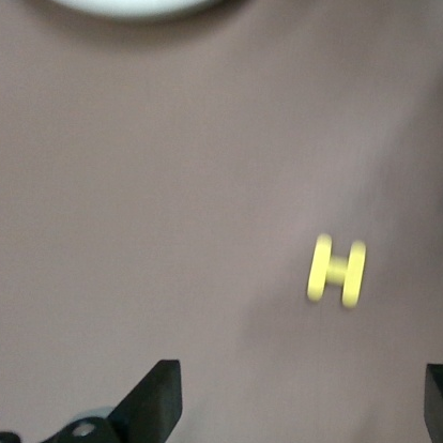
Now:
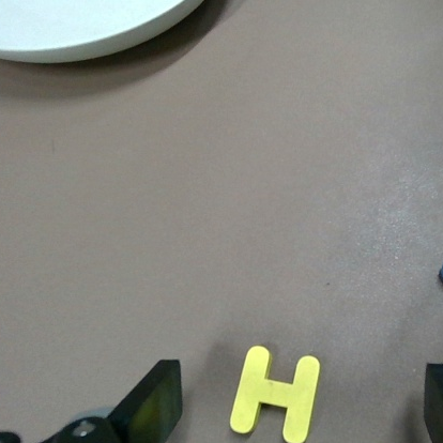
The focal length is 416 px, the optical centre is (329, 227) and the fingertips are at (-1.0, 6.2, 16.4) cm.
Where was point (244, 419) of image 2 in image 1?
[316, 292]
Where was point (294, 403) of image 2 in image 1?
[349, 279]
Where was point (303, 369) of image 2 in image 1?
[355, 252]
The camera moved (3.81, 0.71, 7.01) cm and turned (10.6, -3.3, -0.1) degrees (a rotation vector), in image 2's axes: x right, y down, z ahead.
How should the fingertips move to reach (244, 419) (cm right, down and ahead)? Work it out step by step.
Same point in image 1: (316, 292)
Lens distortion: small
With the camera's turn undone = (316, 292) rotated by (-10.6, 3.3, 0.1) degrees = (340, 374)
Shift in x = 340 − 244 = 96 px
Pixels from centre = 340 − 329 = 11 px
Depth = (focal length × move right − pixels from centre × move ahead) / shift = (416 × 3.81 − 11 × 7.01) / 96 = (1584.96 − 77.11) / 96 = 1507.85 / 96 = 15.7 cm
Right of the camera = (x − centre x) × depth / focal length = (244 − 329) × 15.7 / 416 = -3.2 cm
Down from the camera = (y − centre y) × depth / focal length = (419 − 227) × 15.7 / 416 = 7.2 cm
Offset = (right, down, depth) − fingertips = (-3.2, 7.2, 15.7) − (-1.0, 6.2, 16.4) = (-2.2, 1.0, -0.7) cm
Would the fingertips close on that exact spot? maybe
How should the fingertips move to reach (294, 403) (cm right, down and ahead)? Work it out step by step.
Same point in image 1: (349, 279)
Lens distortion: small
With the camera's turn undone = (349, 279) rotated by (-10.6, 3.3, 0.1) degrees = (374, 360)
Shift in x = 374 − 294 = 80 px
Pixels from centre = 374 − 329 = 45 px
Depth = (focal length × move right − pixels from centre × move ahead) / shift = (416 × 3.81 − 45 × 7.01) / 80 = (1584.96 − 315.45) / 80 = 1269.51 / 80 = 15.9 cm
Right of the camera = (x − centre x) × depth / focal length = (294 − 329) × 15.9 / 416 = -1.3 cm
Down from the camera = (y − centre y) × depth / focal length = (403 − 227) × 15.9 / 416 = 6.7 cm
Offset = (right, down, depth) − fingertips = (-1.3, 6.7, 15.9) − (-1.0, 6.2, 16.4) = (-0.3, 0.5, -0.5) cm
Would the fingertips close on that exact spot? yes
